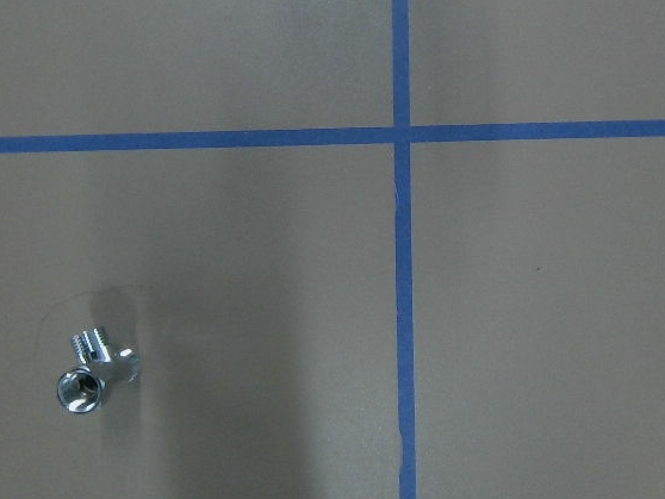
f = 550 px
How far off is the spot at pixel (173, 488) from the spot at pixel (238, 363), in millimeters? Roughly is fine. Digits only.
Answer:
89
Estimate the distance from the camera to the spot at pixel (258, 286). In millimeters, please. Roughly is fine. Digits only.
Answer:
342
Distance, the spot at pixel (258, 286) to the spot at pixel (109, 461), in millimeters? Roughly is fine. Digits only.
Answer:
144
